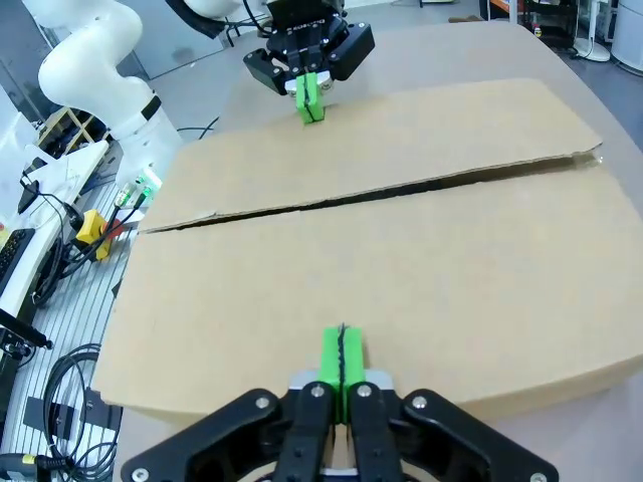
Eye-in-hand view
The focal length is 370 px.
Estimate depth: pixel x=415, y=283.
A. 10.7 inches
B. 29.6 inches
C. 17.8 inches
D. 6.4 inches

D

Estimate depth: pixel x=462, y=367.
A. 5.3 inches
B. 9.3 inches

A

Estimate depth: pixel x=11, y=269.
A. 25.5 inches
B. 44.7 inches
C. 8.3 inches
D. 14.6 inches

A

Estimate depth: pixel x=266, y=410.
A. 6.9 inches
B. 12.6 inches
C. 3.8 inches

C

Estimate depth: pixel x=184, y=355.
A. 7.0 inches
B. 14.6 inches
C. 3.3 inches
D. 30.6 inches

A

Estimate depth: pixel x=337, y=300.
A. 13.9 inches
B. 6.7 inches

B

